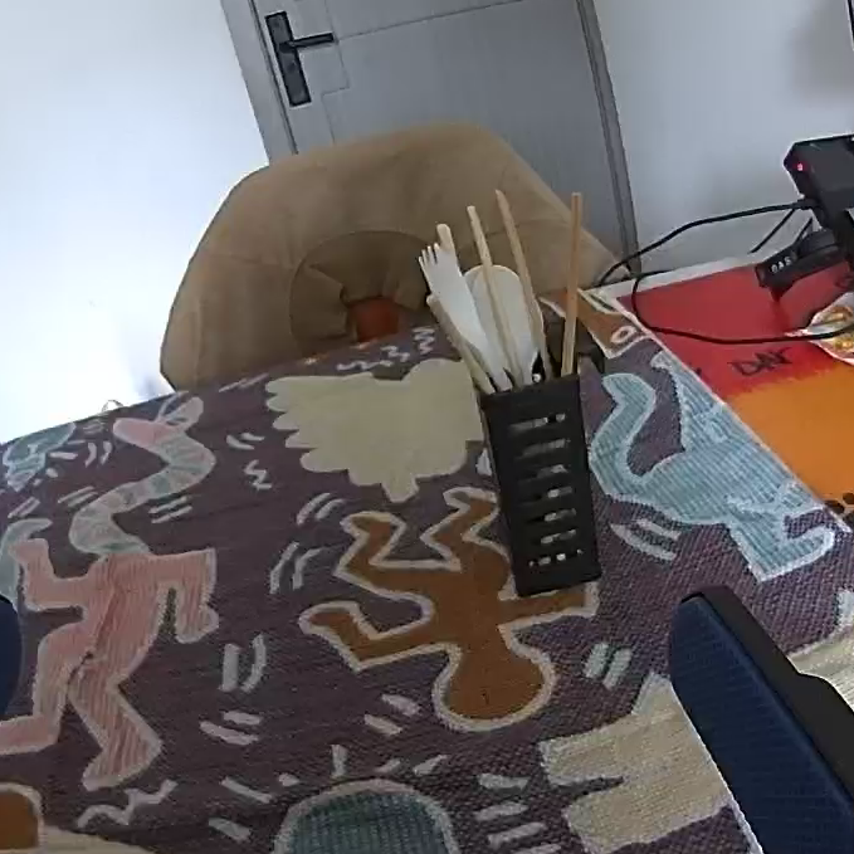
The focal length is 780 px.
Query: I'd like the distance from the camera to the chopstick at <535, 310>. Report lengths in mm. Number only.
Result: 371
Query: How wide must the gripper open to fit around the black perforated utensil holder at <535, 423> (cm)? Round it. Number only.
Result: 4
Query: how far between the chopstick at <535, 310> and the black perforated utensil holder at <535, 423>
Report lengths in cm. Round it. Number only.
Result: 6
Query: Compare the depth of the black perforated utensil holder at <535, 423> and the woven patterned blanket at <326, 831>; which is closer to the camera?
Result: woven patterned blanket
